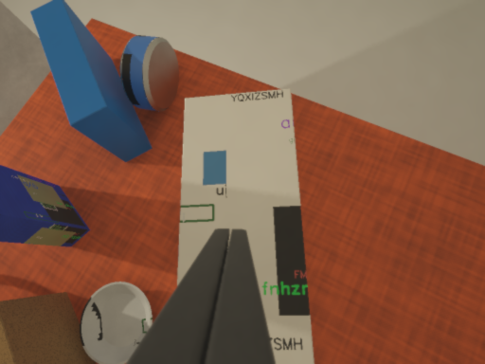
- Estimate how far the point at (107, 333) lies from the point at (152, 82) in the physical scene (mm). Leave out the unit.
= 281
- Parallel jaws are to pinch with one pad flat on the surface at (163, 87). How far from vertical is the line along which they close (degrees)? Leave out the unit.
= 90
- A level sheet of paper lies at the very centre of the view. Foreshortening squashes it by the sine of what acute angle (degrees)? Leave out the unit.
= 72
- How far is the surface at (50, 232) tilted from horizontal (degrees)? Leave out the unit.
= 90
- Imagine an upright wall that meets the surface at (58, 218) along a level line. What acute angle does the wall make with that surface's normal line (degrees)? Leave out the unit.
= 90
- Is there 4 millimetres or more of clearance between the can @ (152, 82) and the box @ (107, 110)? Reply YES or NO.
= YES
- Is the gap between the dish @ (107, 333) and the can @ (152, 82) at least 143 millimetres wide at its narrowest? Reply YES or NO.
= YES
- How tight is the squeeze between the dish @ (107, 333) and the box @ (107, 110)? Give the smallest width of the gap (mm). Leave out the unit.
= 146
